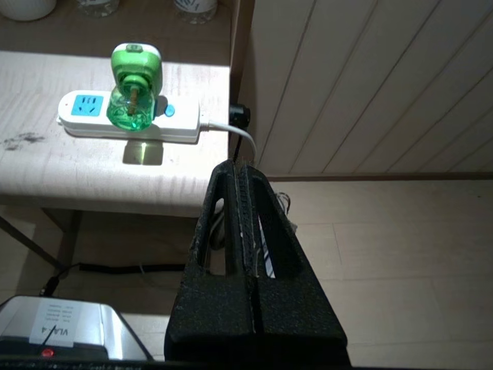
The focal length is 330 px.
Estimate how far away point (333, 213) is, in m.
1.179
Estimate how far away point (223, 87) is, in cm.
43.5
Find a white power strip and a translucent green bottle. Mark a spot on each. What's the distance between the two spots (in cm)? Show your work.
White power strip: pixel (82, 118), depth: about 38.1 cm
Translucent green bottle: pixel (135, 57), depth: about 32.1 cm
Offset across the image: about 8.8 cm
Depth offset = 38.1 - 32.1 = 6.0 cm
Total distance = sqrt(offset across the image^2 + depth offset^2) = sqrt(8.8^2 + 6.0^2) = 10.7 cm
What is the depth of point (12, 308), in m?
0.820
